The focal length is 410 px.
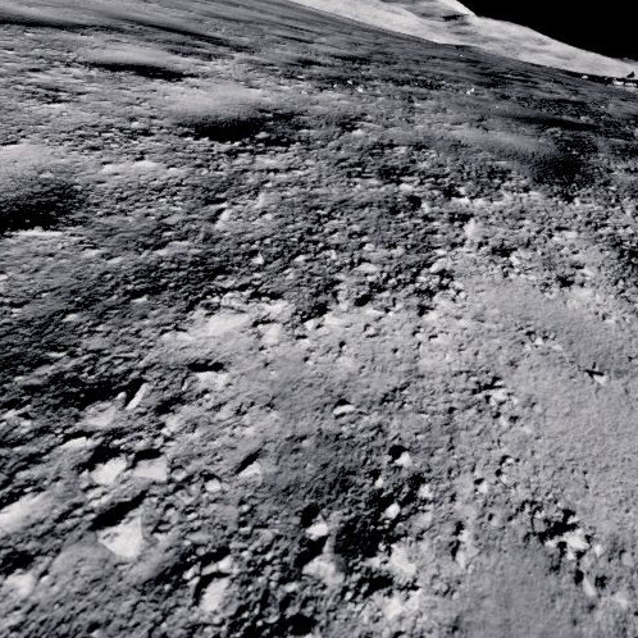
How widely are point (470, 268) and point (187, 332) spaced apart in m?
1.10

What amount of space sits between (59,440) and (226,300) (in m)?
0.55

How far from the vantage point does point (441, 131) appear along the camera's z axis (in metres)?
3.09

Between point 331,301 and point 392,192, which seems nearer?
point 331,301

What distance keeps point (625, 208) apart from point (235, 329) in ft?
8.13

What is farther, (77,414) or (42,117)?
(42,117)

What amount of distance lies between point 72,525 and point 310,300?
82 centimetres

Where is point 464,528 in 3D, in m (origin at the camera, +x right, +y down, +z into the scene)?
(0.30, 0.44, 0.88)

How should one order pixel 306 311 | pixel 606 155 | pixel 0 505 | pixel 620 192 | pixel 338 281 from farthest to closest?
pixel 606 155 > pixel 620 192 > pixel 338 281 > pixel 306 311 > pixel 0 505

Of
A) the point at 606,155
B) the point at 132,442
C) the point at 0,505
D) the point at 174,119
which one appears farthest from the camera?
the point at 606,155

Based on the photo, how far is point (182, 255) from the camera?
139 centimetres

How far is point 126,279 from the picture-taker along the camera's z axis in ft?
4.10

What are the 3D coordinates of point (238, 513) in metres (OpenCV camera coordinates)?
(-0.16, 0.37, 0.82)

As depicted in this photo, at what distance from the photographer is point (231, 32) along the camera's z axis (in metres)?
5.01

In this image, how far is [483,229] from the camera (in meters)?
1.88

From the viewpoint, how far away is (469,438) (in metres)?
1.04

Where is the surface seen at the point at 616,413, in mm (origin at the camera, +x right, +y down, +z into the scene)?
(857, 267, 1192)

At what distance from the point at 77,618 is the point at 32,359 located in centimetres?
58

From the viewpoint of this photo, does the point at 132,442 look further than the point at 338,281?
No

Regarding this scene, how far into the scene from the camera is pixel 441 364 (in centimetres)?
121

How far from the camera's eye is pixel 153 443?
2.92 feet

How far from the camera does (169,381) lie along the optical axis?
1.01 m

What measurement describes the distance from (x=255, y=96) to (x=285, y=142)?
885mm
